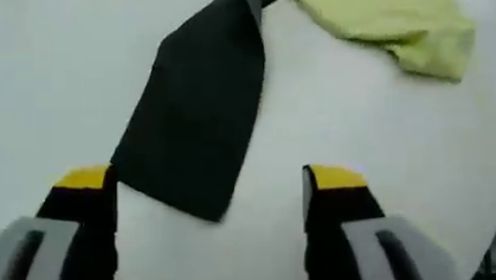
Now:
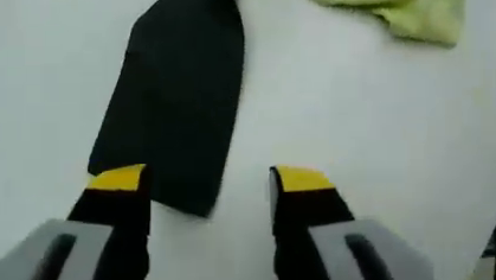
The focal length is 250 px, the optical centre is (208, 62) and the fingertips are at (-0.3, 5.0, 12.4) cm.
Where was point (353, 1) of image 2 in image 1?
[367, 36]
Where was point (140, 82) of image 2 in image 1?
[164, 96]
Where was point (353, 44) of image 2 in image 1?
[365, 77]
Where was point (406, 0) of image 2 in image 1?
[417, 37]
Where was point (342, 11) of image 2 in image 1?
[356, 45]
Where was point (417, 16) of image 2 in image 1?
[426, 51]
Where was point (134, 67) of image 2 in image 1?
[159, 80]
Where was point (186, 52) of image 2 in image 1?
[210, 74]
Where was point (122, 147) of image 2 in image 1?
[143, 155]
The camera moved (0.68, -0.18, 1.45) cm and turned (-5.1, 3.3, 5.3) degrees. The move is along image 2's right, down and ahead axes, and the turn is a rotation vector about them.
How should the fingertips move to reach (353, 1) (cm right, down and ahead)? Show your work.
In image 1: (367, 36)
Lens distortion: too large to triangulate
Estimated depth ≈ 19.4 cm
Right of the camera ≈ 13.1 cm
Down from the camera ≈ -5.5 cm
From the fingertips = (right, down, depth) − fingertips = (13.1, -5.5, 19.4) − (-0.3, 5.0, 12.4) = (13.4, -10.5, 7.0) cm
Is that point where the fingertips would close? no
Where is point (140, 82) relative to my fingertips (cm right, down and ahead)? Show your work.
In image 1: (164, 96)
Lens distortion: too large to triangulate
Estimated depth ≈ 19.0 cm
Right of the camera ≈ -5.3 cm
Down from the camera ≈ 1.6 cm
From the fingertips = (right, down, depth) − fingertips = (-5.3, 1.6, 19.0) − (-0.3, 5.0, 12.4) = (-5.0, -3.4, 6.6) cm
Is that point where the fingertips would close? no
